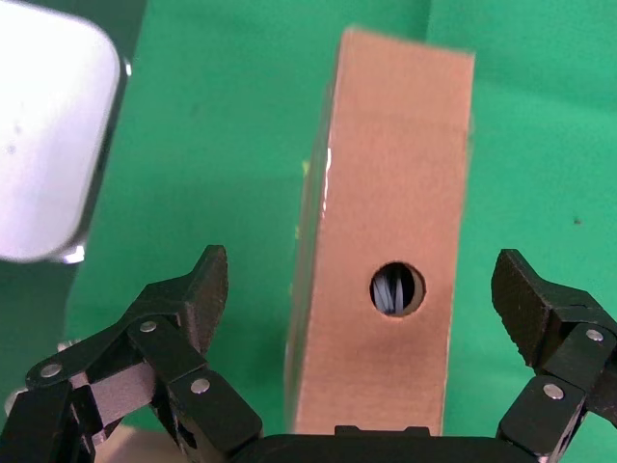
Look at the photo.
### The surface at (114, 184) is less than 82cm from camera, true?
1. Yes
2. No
1

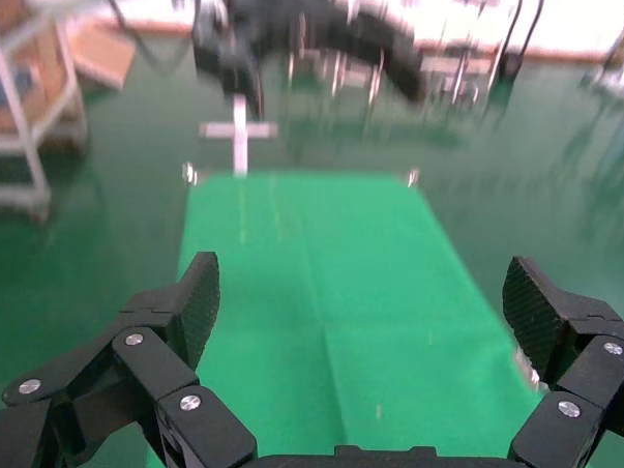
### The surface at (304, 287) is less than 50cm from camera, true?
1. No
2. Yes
1

